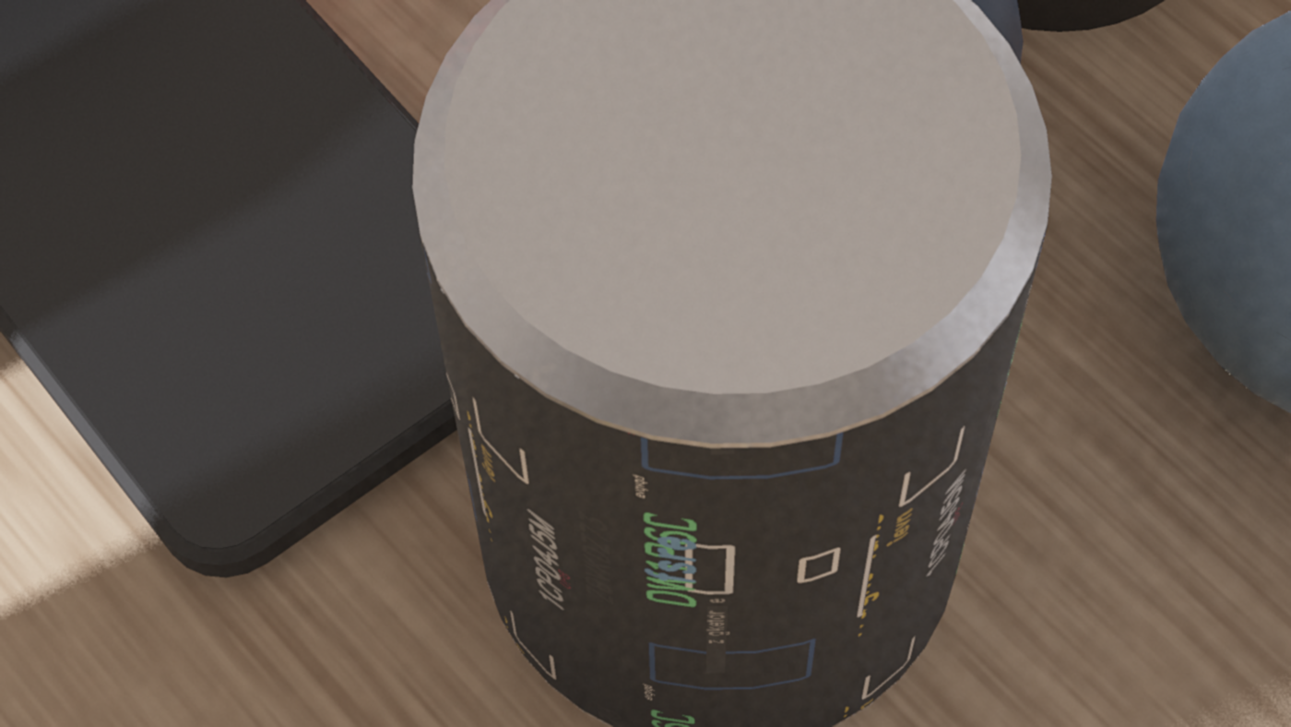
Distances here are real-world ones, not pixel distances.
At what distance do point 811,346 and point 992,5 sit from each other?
119 millimetres

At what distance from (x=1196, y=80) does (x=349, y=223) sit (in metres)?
0.15

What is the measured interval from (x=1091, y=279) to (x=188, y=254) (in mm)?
149

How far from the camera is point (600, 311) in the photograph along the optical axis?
0.25 meters

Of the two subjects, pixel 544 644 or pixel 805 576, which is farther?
pixel 544 644

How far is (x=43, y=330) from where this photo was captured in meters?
0.37

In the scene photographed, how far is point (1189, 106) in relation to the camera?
34.6cm

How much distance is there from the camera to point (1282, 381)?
33.6 cm

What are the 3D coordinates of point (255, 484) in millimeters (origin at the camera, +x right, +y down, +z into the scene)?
(-60, 19, 356)

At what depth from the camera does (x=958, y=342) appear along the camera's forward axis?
9.94 inches

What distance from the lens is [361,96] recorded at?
0.39 m

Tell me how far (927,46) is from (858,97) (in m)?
0.01

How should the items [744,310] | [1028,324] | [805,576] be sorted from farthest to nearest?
1. [1028,324]
2. [805,576]
3. [744,310]

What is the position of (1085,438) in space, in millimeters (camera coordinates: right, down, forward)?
(70, 12, 367)

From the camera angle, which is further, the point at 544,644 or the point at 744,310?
the point at 544,644

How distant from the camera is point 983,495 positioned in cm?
36.2

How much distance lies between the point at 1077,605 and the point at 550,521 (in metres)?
0.11

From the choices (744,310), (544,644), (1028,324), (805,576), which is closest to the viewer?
(744,310)

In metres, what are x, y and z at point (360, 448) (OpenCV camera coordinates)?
(-0.045, 0.013, 0.358)

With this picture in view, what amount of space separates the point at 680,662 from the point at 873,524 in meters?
0.04

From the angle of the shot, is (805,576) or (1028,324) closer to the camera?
(805,576)

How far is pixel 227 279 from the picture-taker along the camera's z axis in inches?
14.71

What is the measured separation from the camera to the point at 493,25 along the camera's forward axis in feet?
0.89
